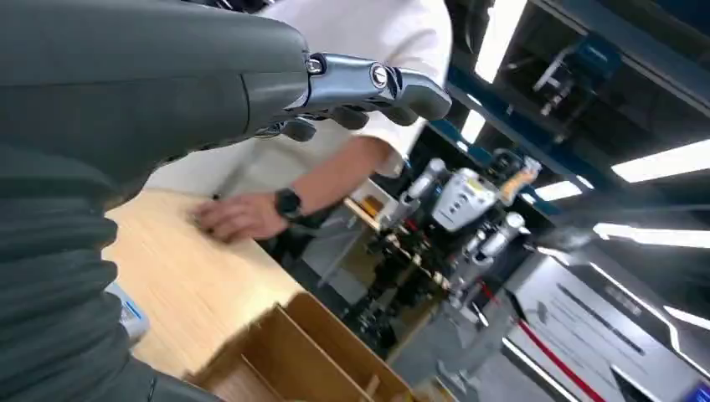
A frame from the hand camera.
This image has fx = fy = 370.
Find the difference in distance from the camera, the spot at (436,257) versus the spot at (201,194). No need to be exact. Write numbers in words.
One hundred sixty-nine centimetres.

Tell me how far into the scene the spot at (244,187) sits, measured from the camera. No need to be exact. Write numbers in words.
Eighty-two centimetres.

